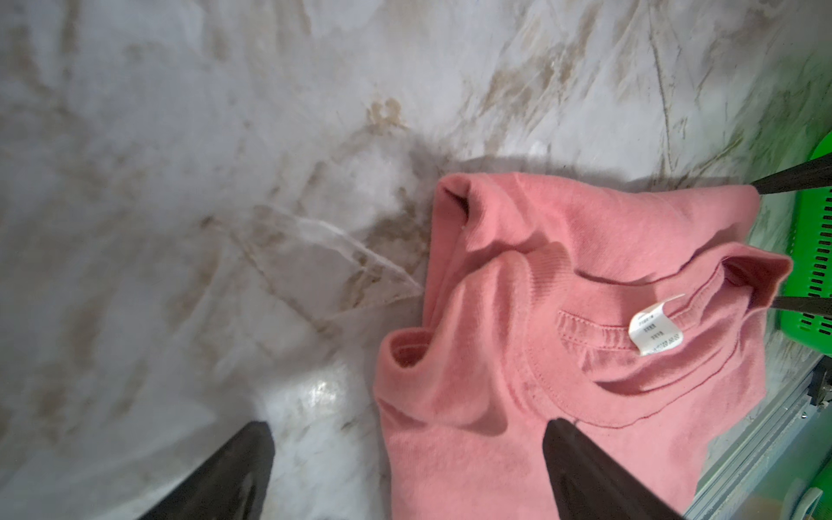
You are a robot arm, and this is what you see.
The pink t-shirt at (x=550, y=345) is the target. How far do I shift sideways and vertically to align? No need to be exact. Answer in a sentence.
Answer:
Correction is 2 in to the right and 0 in up.
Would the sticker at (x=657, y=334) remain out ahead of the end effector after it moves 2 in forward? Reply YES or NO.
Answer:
YES
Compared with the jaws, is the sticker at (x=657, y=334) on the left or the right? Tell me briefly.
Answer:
Right!
